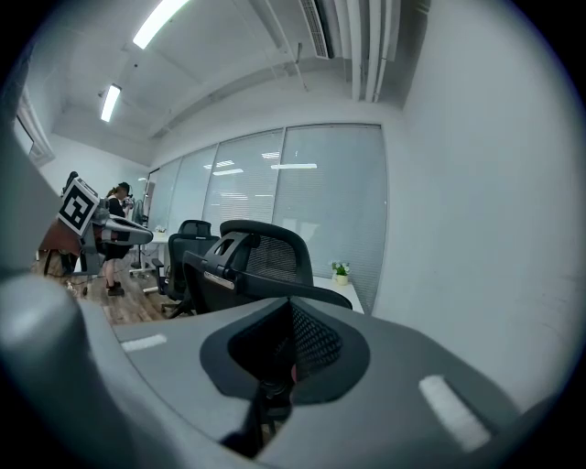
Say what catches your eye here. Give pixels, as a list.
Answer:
- chair (253, 258)

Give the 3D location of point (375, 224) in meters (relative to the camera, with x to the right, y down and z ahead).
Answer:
(0.777, -0.061, 1.152)

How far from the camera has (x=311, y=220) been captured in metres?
1.340

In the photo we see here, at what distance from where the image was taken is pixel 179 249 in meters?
1.038

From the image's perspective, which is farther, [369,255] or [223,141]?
[223,141]

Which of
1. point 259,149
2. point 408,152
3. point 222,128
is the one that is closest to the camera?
point 408,152

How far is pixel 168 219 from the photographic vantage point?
2.183 meters

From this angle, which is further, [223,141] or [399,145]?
[223,141]

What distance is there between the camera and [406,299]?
96.9cm

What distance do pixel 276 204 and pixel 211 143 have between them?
1.740 metres

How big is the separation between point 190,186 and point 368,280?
2.827m

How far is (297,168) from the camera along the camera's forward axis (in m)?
1.420

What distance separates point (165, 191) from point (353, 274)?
369.3 centimetres

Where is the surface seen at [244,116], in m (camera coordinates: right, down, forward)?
(-0.727, -1.787, 1.735)

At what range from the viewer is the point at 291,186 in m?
1.425

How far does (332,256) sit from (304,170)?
3.036 ft

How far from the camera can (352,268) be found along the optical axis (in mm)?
1199

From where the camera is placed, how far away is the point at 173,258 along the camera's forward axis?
1.014 m
